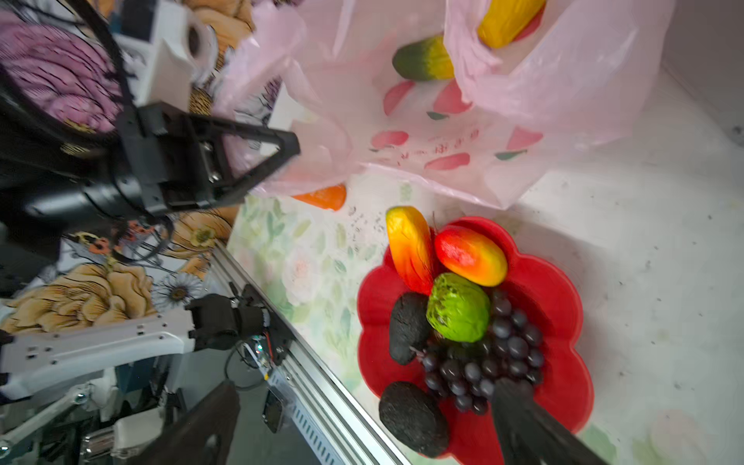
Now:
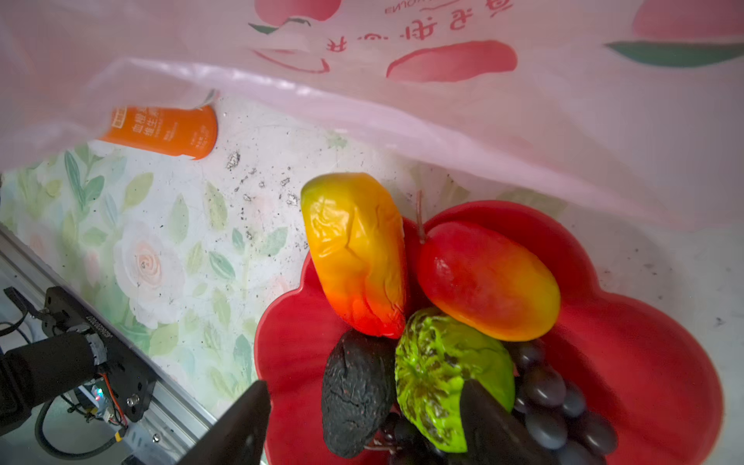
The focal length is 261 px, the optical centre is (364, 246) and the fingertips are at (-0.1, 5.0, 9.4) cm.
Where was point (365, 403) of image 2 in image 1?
[411, 323]
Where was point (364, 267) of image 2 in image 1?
[410, 243]
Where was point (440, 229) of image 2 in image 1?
[445, 228]
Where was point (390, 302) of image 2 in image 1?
[423, 265]
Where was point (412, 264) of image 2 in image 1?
[434, 248]
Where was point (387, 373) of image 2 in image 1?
[424, 310]
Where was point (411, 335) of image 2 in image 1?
[434, 284]
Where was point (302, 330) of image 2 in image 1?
[381, 293]
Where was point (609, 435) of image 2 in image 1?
[538, 334]
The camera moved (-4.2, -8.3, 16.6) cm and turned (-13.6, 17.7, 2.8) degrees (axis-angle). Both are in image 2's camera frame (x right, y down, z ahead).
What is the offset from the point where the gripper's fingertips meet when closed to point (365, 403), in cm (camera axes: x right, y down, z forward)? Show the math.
Match in image 1: (411, 323)
Lens distortion: small
With the camera's turn undone = (411, 323) rotated by (13.6, -17.7, -2.8) degrees = (331, 258)
Parallax in y = 258 - 403 = -145 px
Pixels from centre = 258 - 246 = 12 px
Depth = (focal length * move down - pixels from centre * move ahead) / parallax = (261 * (-8.3) - 12 * 16.6) / (-145) = (-2166.3 - 199.2) / (-145) = -2365.5 / (-145) = 16.3 cm
Right of the camera: about 0.1 cm
Down from the camera: about 9.2 cm
Offset = (right, down, depth) - fingertips = (0.1, 9.2, 16.3) - (-0.1, 5.0, 9.4) = (0.2, 4.2, 6.9) cm
Would the fingertips close on that exact spot? no
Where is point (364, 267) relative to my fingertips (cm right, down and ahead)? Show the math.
Match in image 1: (410, 243)
Lens distortion: small
With the camera's turn undone = (410, 243) rotated by (13.6, -17.7, -2.8) degrees = (327, 179)
Parallax in y = 179 - 267 = -88 px
Pixels from centre = 179 - 246 = -67 px
Depth = (focal length * move down - pixels from centre * move ahead) / parallax = (261 * (-8.3) - (-67) * 16.6) / (-88) = (-2166.3 - (-1112.2)) / (-88) = -1054.1 / (-88) = 12.0 cm
Right of the camera = (x - centre x) * depth / focal length = (364 - 364) * 12.0 / 261 = 0.0 cm
Down from the camera = (y - centre y) * depth / focal length = (267 - 246) * 12.0 / 261 = 1.0 cm
Offset = (right, down, depth) - fingertips = (0.0, 1.0, 12.0) - (-0.1, 5.0, 9.4) = (0.1, -4.0, 2.6) cm
Would the fingertips close on that exact spot? no
